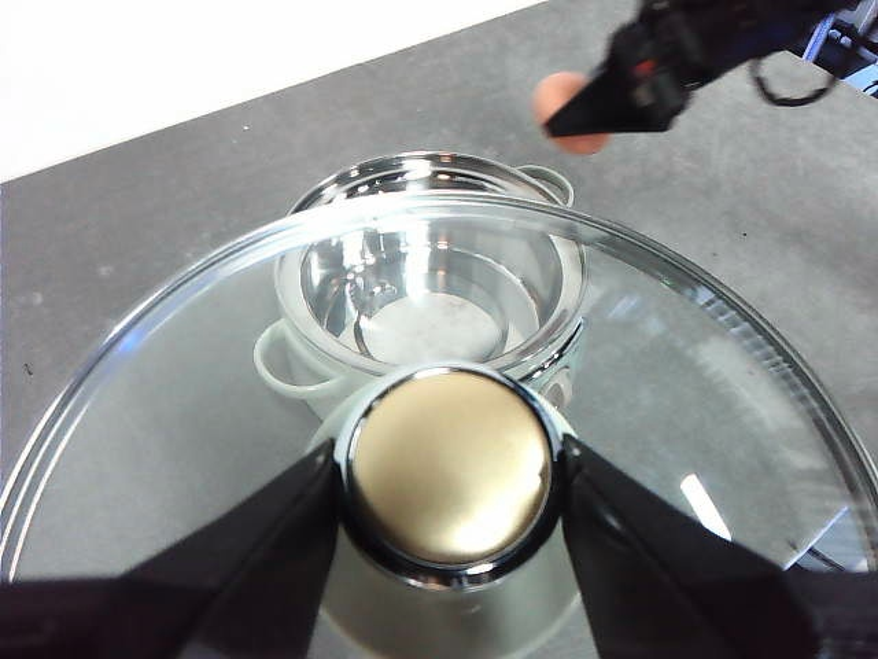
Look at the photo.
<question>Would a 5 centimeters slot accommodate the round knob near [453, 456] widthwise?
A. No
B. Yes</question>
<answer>B</answer>
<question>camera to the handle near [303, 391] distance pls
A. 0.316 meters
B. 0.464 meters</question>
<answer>B</answer>
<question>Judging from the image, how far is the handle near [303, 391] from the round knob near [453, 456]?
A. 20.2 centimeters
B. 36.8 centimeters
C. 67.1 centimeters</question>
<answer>B</answer>
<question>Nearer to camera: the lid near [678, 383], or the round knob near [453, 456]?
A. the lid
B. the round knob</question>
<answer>B</answer>
